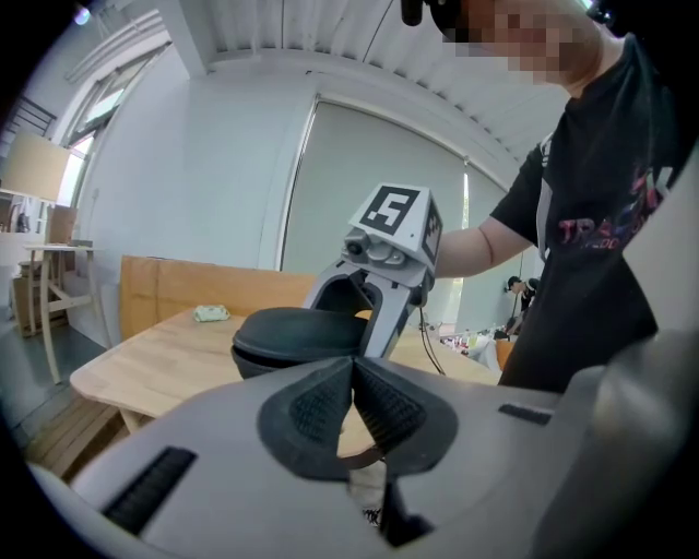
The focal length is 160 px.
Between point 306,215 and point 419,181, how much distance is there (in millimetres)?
1065

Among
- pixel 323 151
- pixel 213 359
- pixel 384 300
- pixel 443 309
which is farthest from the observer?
pixel 443 309

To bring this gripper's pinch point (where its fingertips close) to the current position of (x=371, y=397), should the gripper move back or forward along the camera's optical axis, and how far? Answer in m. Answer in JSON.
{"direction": "back", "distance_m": 0.022}

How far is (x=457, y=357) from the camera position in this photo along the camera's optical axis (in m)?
0.59

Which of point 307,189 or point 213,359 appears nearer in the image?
point 213,359

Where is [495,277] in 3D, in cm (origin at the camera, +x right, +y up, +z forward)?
(178.5, 2.2, 161.5)

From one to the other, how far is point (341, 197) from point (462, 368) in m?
1.24

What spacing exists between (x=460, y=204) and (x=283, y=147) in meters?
1.70

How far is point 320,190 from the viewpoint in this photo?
1105 mm

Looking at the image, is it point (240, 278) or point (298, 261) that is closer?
point (240, 278)

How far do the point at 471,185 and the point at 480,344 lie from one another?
1710 mm

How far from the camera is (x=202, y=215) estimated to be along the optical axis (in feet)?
2.48

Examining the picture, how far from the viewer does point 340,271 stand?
0.20m

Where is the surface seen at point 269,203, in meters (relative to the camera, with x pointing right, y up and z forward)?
(-0.464, 0.446, 0.860)

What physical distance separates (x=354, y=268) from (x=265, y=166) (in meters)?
1.07

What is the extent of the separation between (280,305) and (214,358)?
48.7 cm

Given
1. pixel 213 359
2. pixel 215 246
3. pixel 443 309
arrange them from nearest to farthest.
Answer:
pixel 213 359, pixel 215 246, pixel 443 309

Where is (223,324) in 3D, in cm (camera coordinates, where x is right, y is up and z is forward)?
(-58.4, -21.1, 64.6)

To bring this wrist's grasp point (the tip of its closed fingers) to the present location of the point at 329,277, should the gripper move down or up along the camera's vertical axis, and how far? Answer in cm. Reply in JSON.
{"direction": "up", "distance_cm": 5.6}

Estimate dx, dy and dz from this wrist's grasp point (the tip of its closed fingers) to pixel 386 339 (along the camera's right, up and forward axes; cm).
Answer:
(2.3, 0.4, 2.0)

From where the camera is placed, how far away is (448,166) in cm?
137.6

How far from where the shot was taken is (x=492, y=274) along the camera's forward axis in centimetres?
159.3

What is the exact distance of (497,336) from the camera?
4.542 feet

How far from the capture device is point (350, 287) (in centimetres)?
20.1

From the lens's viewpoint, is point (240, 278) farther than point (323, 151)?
No

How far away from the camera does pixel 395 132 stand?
3.958 ft

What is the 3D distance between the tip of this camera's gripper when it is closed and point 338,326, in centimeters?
2.7
